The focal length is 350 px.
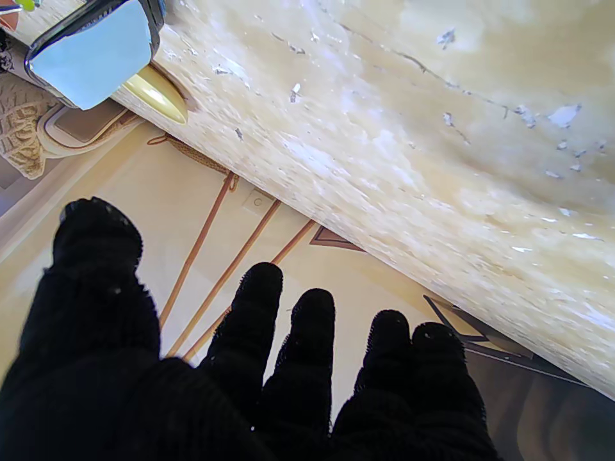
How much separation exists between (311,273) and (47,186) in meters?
0.498

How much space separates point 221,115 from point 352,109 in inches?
7.31

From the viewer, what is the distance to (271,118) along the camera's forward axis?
0.887ft

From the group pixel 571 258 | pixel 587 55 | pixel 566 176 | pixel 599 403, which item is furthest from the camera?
pixel 599 403

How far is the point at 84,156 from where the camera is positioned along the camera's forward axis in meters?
0.624

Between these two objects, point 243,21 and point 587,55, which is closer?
point 587,55

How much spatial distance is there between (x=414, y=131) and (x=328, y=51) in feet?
0.187

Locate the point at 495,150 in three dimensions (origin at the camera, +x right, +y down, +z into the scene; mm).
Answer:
(80, -34, 158)

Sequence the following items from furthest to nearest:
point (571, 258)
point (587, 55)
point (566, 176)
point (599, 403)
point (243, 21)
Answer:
point (599, 403) > point (571, 258) > point (243, 21) > point (566, 176) > point (587, 55)

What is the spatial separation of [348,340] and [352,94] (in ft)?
1.434

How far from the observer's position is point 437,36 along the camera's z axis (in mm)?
121

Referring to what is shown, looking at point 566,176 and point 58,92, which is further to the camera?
point 58,92

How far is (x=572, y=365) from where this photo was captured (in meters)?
0.457

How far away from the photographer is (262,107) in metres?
0.260

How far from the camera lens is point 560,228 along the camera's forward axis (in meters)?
0.185

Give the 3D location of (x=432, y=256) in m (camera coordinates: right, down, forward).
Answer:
(0.124, 0.026, 0.364)

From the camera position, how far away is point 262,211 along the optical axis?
617mm

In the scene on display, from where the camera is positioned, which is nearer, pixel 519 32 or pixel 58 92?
pixel 519 32

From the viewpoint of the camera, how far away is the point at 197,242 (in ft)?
1.981

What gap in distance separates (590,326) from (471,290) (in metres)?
0.119

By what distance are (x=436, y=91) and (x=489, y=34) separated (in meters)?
0.035

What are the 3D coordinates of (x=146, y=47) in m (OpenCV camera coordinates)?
(-0.095, -0.108, 0.198)

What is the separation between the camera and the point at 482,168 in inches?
6.93
